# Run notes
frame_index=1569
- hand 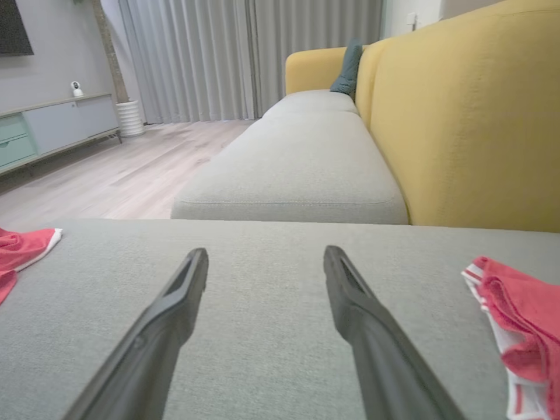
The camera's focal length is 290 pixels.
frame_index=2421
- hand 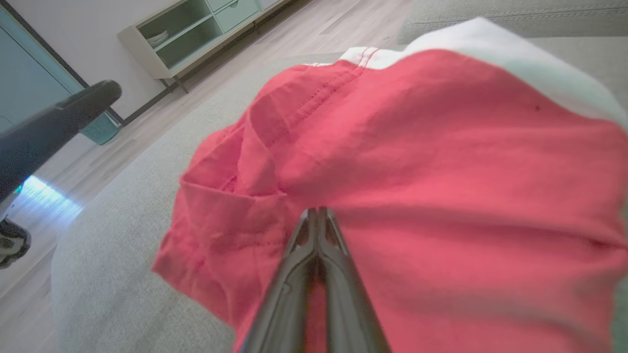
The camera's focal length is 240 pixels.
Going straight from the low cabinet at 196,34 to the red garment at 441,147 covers 232 cm.
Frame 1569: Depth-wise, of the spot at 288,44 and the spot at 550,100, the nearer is the spot at 550,100.
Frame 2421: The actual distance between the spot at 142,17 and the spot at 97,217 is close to 216 cm.
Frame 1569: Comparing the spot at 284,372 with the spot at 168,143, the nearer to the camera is the spot at 284,372.
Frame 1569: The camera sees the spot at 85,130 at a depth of 256 cm.
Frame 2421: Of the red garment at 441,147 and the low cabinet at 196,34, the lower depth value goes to the red garment.
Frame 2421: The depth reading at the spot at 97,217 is 29 cm.
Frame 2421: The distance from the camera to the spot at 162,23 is 164 cm.
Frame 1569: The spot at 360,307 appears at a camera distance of 8 cm.
